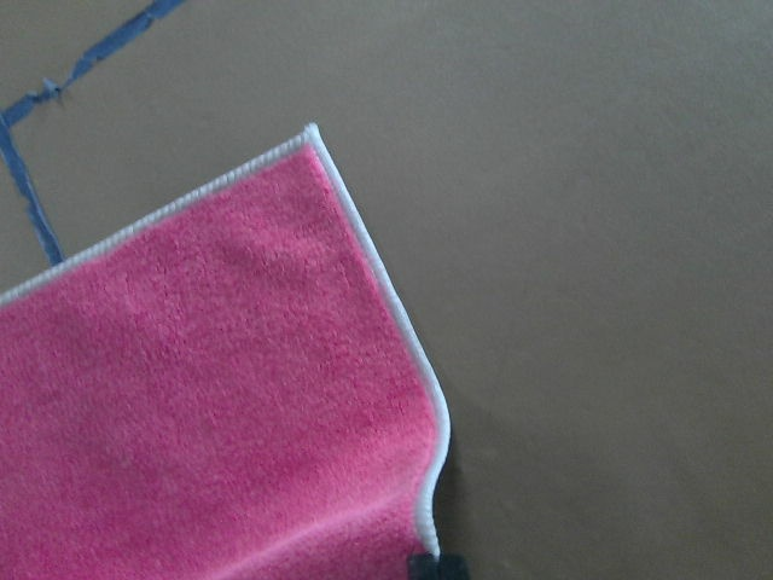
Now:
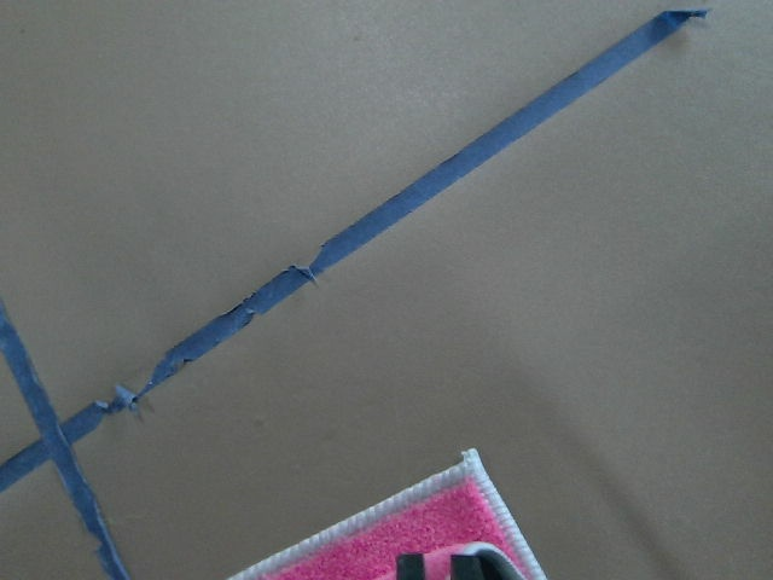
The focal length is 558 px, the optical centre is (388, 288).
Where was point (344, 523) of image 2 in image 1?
[211, 183]
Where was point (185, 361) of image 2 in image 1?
[98, 59]
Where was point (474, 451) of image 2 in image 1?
[313, 123]
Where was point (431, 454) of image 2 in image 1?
[284, 130]
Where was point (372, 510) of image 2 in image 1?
[232, 172]
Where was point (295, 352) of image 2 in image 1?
[183, 49]
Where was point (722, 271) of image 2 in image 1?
out of view
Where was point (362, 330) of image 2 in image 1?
[238, 30]
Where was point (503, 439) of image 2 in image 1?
[341, 117]
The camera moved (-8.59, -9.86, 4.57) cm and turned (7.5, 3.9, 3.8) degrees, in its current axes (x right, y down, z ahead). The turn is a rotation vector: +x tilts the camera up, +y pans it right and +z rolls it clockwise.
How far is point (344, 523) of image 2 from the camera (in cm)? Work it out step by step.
Match in image 1: (211, 183)
Lens distortion: small
Without the rotation = (211, 183) rotated by (-7.5, -3.9, -3.8) degrees = (167, 269)
Shift in y = 269 - 523 = -254 px
Pixels from centre = 269 - 288 = -19 px
Depth = (focal length · move down - pixels from centre · move ahead) / shift = (558 · (-9.86) - (-19) · 4.57) / (-254) = (-5501.88 - (-86.83)) / (-254) = -5415.05 / (-254) = 21.3 cm
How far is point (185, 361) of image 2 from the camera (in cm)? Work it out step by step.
Match in image 1: (98, 59)
Lens distortion: small
Without the rotation = (98, 59) rotated by (-7.5, -3.9, -3.8) degrees = (49, 154)
Shift in y = 154 - 361 = -207 px
Pixels from centre = 154 - 288 = -134 px
Depth = (focal length · move down - pixels from centre · move ahead) / shift = (558 · (-9.86) - (-134) · 4.57) / (-207) = (-5501.88 - (-612.38)) / (-207) = -4889.5 / (-207) = 23.6 cm
